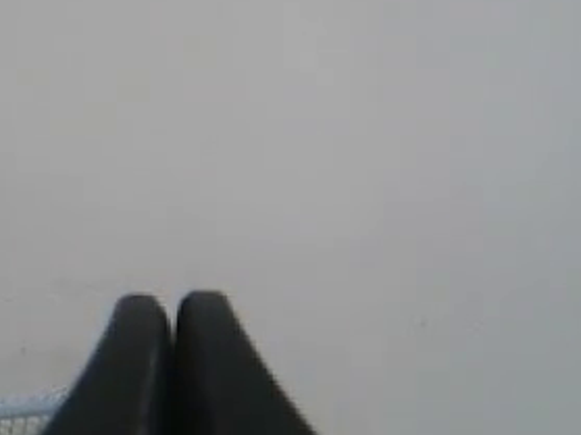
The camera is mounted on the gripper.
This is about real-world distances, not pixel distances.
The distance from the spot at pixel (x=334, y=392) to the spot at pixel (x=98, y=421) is sixty-seven centimetres.
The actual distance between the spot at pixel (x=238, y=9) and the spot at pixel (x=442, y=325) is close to twenty-five centimetres.
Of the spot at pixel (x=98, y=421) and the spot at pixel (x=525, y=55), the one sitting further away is the spot at pixel (x=525, y=55).
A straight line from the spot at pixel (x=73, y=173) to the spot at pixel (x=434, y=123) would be twenty-five centimetres long.
